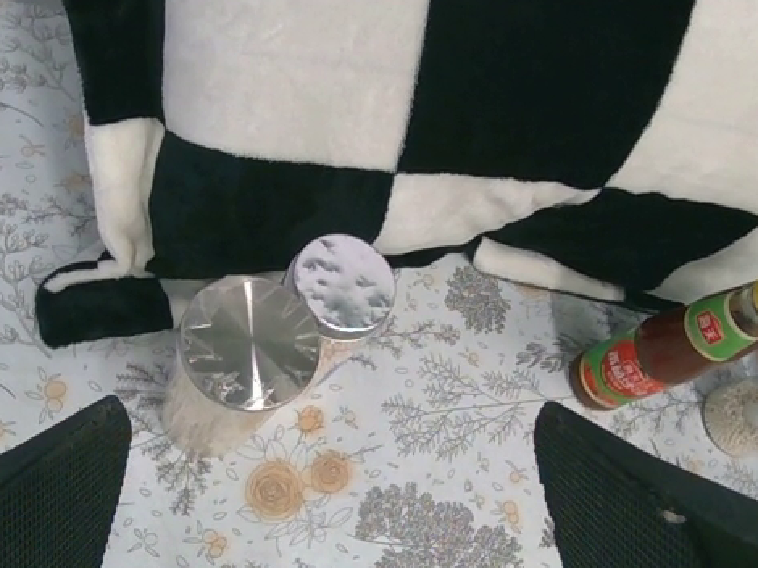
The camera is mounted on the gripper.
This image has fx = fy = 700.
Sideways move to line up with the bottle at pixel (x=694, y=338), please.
Right 0.233 meters
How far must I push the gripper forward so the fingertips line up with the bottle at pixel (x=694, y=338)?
0.203 meters
